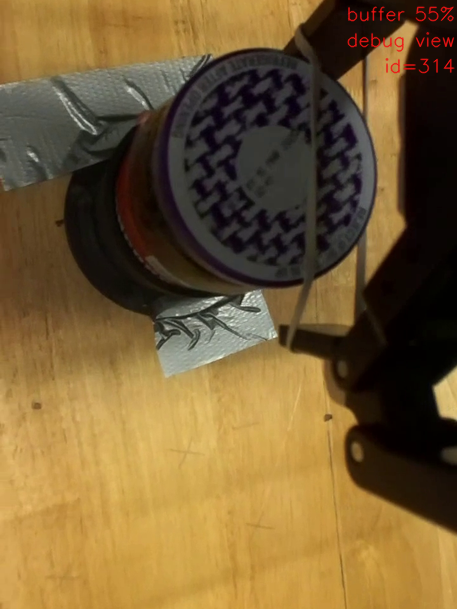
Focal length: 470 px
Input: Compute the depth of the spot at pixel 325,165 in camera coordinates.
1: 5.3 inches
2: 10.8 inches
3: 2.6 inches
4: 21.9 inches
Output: 1
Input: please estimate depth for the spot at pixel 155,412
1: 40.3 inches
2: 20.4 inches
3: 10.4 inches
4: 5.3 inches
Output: 3
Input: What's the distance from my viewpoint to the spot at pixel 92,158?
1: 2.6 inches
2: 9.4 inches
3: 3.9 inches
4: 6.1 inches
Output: 2
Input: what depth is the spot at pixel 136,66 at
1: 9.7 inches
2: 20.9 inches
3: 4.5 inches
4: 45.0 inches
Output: 1
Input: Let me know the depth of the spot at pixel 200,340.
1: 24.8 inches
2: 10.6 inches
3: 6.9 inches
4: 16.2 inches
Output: 2
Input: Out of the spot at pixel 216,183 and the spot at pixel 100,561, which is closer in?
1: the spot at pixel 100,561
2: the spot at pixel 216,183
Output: 2
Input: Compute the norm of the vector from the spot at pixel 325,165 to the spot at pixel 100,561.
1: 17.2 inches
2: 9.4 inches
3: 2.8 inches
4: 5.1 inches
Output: 2
